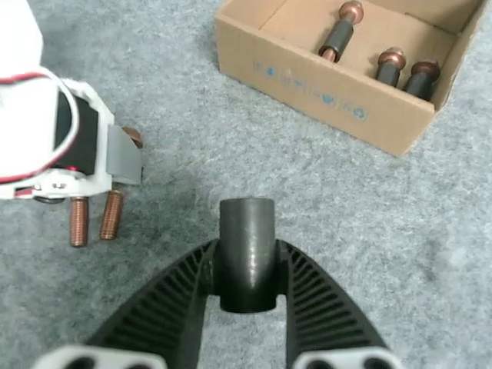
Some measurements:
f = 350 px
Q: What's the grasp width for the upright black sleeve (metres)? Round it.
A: About 0.02 m.
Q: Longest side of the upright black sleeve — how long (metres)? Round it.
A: Around 0.04 m, longest side.
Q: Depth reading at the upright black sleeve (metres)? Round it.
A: The depth is 0.11 m.
